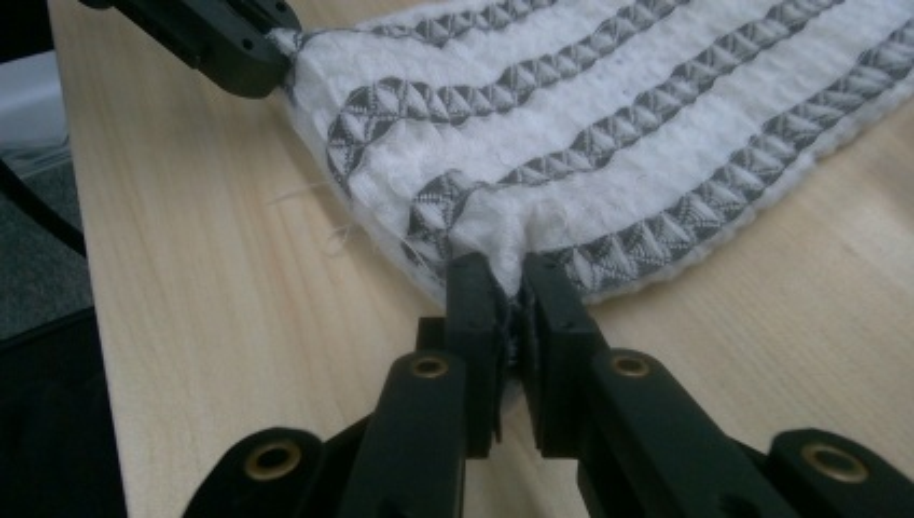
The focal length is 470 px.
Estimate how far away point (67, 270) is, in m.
0.83
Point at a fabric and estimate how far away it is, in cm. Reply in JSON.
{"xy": [583, 132], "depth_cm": 14.0}
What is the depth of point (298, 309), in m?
0.12
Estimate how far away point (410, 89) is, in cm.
14.1
